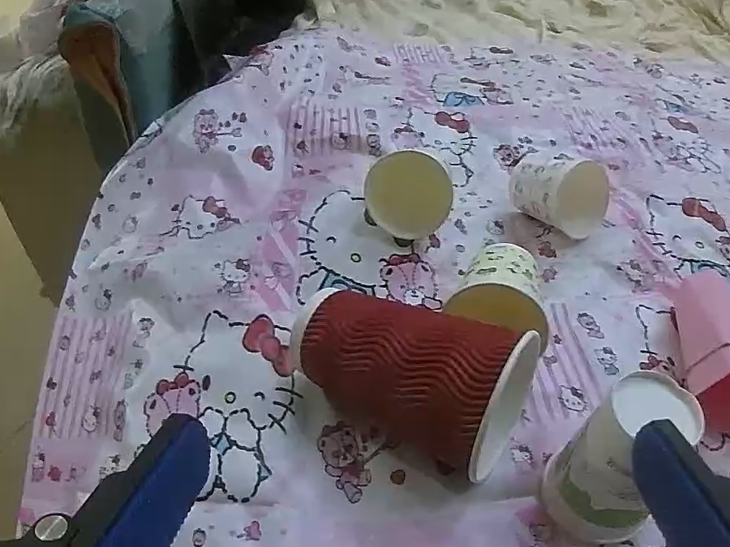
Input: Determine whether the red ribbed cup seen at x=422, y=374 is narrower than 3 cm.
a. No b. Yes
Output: a
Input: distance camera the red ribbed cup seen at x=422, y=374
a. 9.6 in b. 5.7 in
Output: a
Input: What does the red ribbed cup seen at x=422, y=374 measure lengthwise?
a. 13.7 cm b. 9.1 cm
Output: a
